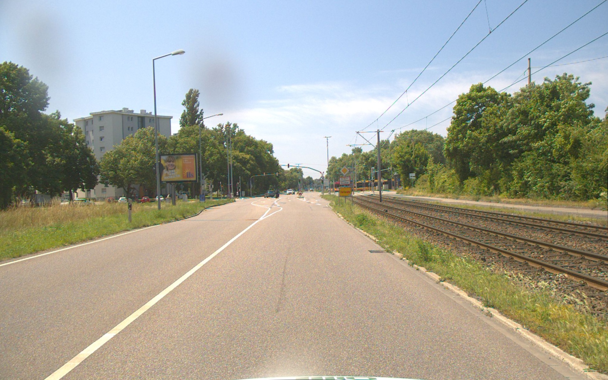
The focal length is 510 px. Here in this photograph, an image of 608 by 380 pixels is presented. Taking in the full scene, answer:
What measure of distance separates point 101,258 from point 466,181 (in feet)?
169

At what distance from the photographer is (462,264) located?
33.0 ft

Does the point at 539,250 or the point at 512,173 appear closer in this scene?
the point at 539,250

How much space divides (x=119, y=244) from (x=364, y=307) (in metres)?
10.4

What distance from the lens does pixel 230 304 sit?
23.0ft

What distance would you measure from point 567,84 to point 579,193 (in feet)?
38.6

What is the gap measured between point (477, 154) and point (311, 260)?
4471 cm

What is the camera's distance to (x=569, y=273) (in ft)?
28.4

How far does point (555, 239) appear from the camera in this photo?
14.3 m

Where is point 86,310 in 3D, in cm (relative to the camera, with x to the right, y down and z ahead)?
(-291, 154, 670)

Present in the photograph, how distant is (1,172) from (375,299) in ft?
183

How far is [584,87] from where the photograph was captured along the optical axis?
3983cm

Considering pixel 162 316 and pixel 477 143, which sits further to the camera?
pixel 477 143

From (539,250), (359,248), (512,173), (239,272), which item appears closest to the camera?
(239,272)

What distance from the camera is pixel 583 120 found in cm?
3475

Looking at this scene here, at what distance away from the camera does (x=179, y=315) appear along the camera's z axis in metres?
6.29

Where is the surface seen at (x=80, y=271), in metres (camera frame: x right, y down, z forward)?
(-4.45, 1.58, 9.96)

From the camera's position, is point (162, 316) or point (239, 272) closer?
point (162, 316)

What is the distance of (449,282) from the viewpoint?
857 cm

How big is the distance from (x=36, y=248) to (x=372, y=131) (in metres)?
44.1

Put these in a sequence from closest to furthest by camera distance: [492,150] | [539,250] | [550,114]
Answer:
1. [539,250]
2. [550,114]
3. [492,150]

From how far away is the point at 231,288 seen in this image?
8175mm

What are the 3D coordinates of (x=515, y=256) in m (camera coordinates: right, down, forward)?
(4.44, 1.43, 11.02)
